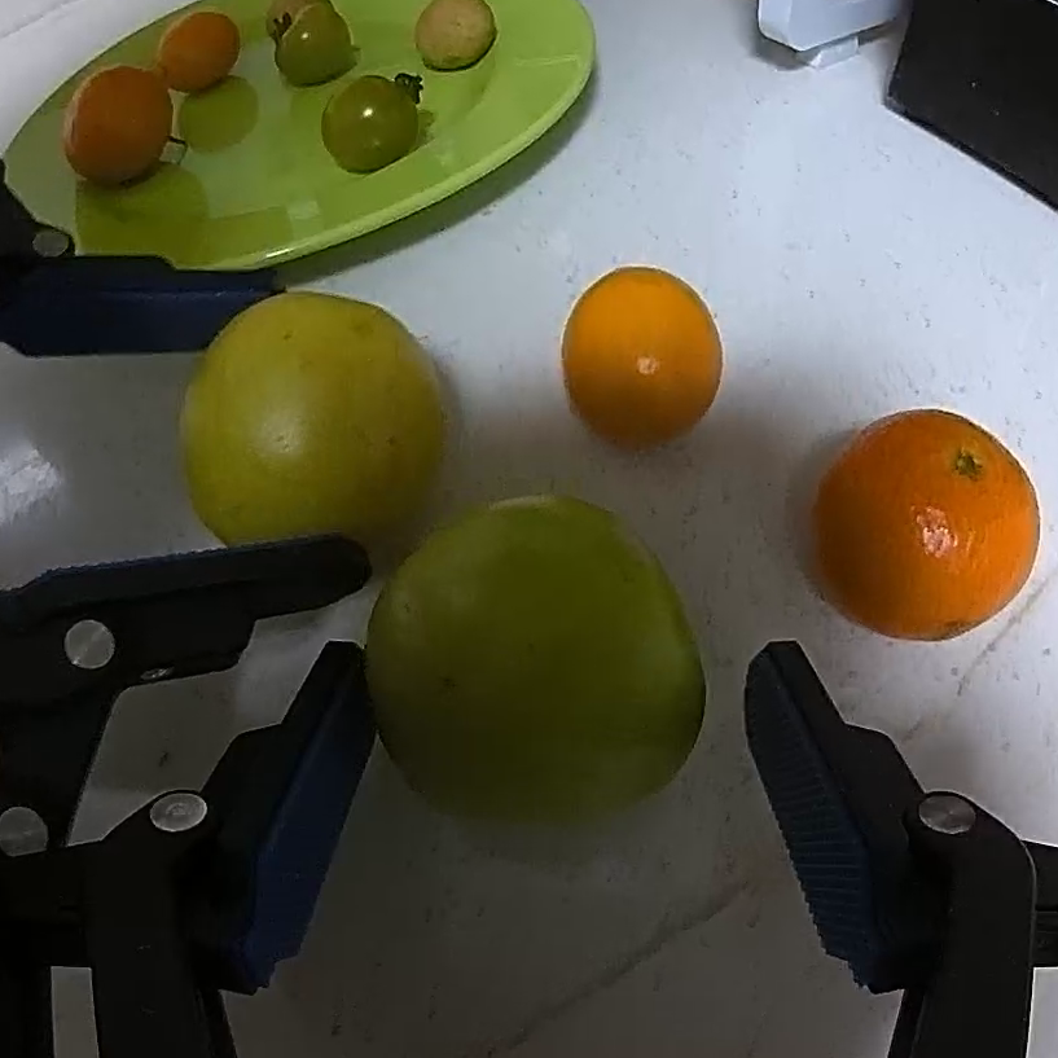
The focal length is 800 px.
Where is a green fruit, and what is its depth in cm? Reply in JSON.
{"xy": [538, 681], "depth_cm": 9.3}
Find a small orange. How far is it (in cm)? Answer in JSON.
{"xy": [926, 518], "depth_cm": 11.9}
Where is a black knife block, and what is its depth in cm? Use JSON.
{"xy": [1056, 49], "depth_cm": 18.4}
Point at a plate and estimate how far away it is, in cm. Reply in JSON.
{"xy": [258, 191], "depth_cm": 22.2}
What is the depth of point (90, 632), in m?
0.091
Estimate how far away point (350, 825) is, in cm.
12.3
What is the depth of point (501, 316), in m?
0.192
